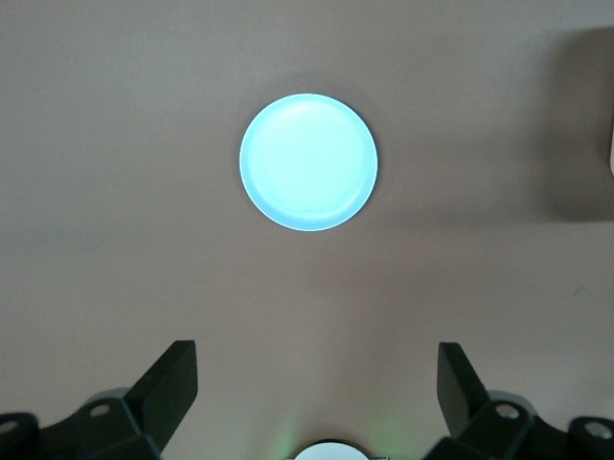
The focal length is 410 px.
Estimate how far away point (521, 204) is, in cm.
57.7
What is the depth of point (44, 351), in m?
0.657
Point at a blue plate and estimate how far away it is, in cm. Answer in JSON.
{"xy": [308, 149], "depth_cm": 56.2}
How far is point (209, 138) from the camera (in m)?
0.564
